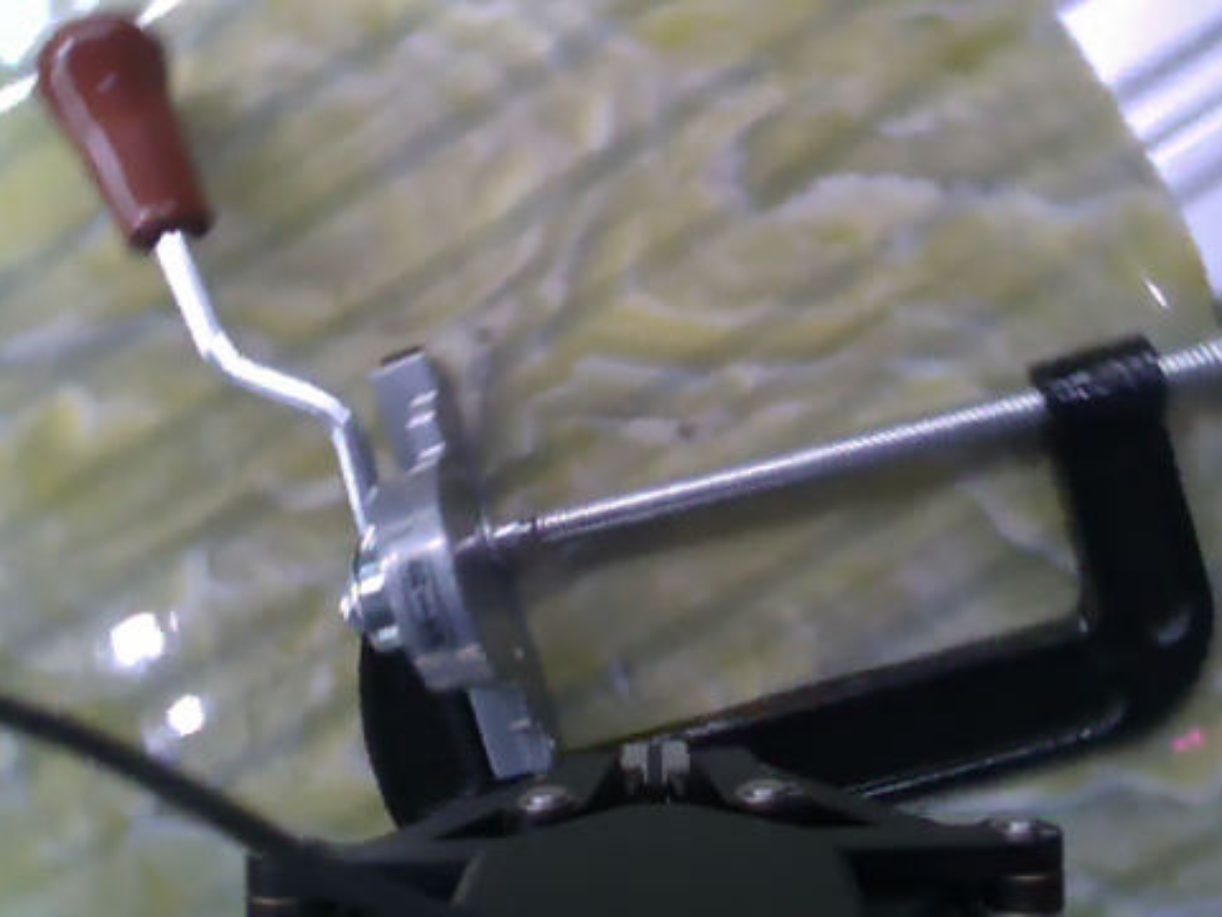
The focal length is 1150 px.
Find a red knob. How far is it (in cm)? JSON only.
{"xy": [100, 67], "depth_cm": 36.6}
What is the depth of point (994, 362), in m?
0.411
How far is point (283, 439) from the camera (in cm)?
42.2
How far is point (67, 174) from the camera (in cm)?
42.1
